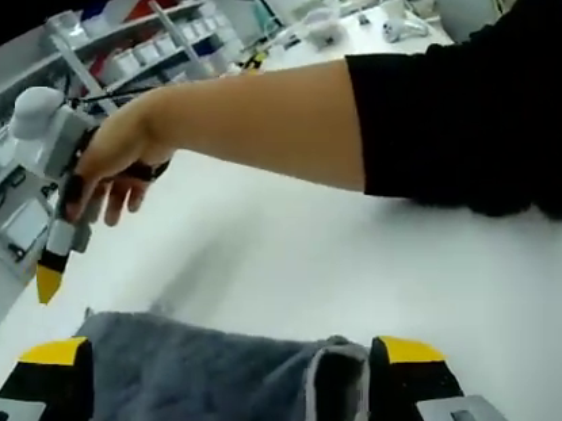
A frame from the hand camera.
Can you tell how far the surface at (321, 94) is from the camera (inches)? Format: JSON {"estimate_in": 7.1}
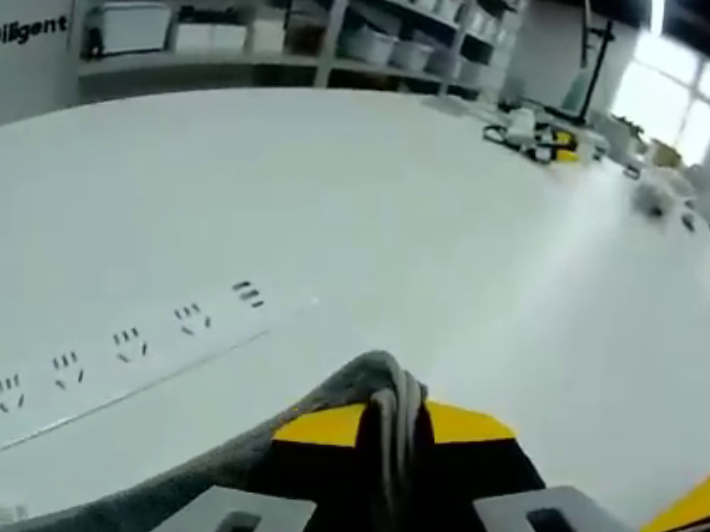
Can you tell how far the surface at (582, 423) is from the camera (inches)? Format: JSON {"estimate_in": 7.3}
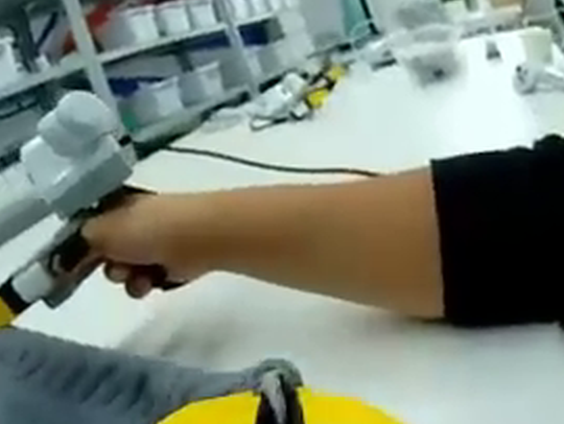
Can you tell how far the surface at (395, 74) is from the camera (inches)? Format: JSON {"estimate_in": 51.4}
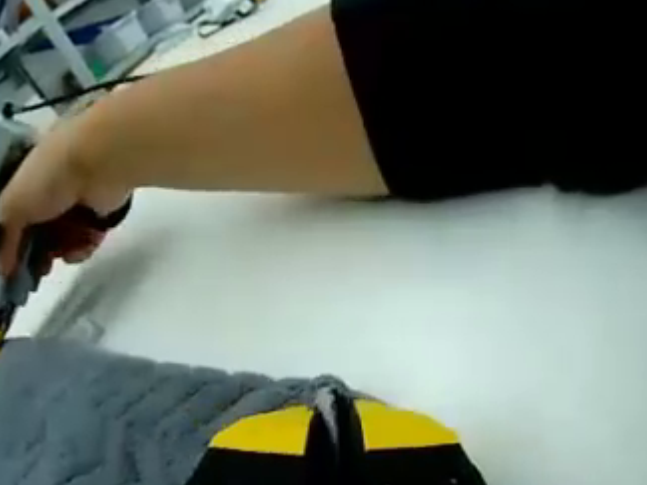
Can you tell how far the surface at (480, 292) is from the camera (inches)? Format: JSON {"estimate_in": 6.1}
